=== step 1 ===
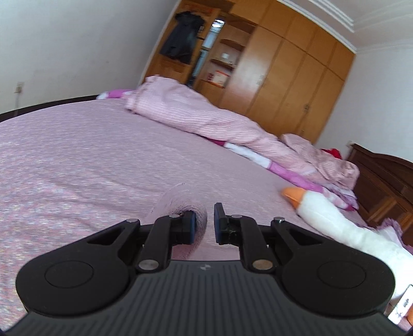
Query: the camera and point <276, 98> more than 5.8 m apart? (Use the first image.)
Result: no
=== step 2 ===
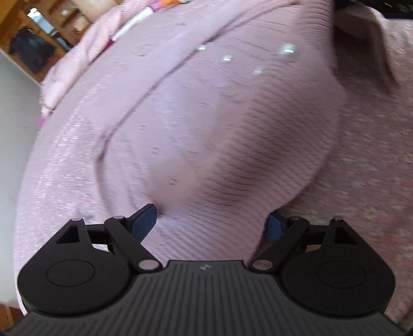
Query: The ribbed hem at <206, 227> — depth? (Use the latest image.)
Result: 0.14 m
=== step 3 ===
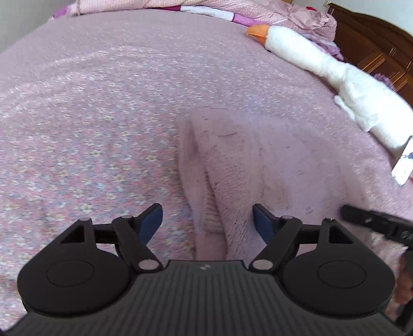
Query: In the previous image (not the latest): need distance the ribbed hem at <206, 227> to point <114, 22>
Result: 1.21 m
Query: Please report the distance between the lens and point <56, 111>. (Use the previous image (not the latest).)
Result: 0.73 m
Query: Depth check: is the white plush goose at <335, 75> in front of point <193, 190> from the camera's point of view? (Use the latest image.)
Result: no
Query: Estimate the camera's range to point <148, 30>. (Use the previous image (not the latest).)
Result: 0.55 m
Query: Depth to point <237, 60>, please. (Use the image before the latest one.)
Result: 0.21 m
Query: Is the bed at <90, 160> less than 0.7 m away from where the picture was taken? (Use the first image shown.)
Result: yes
